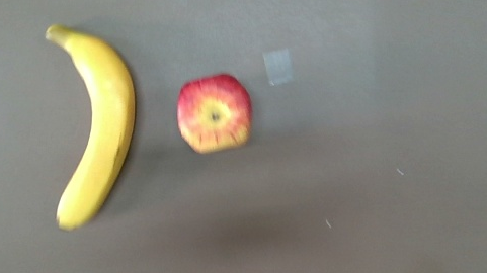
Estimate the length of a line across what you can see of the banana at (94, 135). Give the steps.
Real size ≈ 16.3 cm
Edges: (88, 34), (99, 208)
Size in pixels = sqrt((99 - 88)^2 + (208 - 34)^2) = 174 px
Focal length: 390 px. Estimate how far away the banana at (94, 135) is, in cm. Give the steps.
Depth = focal length * real size / size in pixels = 390 * 16.3 / 174 = 36.5 cm
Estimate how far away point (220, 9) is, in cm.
36.2
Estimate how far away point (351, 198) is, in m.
0.41
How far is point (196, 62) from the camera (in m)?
0.37
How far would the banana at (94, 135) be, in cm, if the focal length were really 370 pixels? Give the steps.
Depth = focal length * real size / size in pixels = 370 * 16.3 / 174 = 34.7 cm
